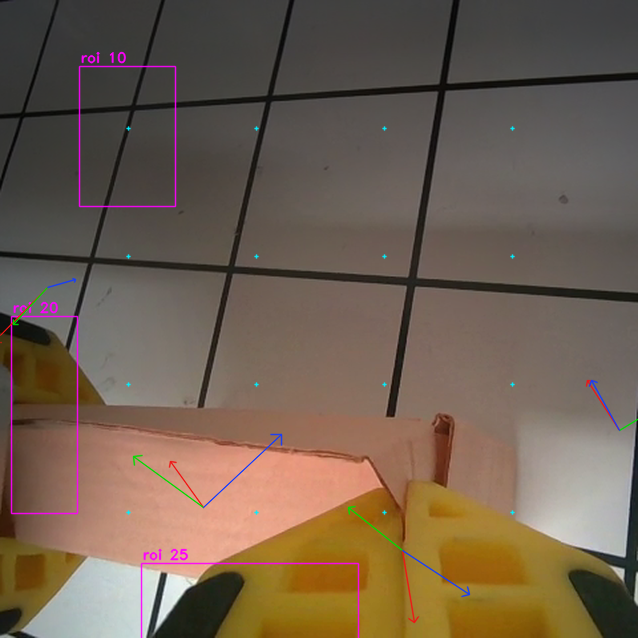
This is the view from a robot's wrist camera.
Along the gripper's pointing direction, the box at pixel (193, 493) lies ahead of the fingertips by 0.022 m.
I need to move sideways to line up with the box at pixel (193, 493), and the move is 0.047 m to the left.
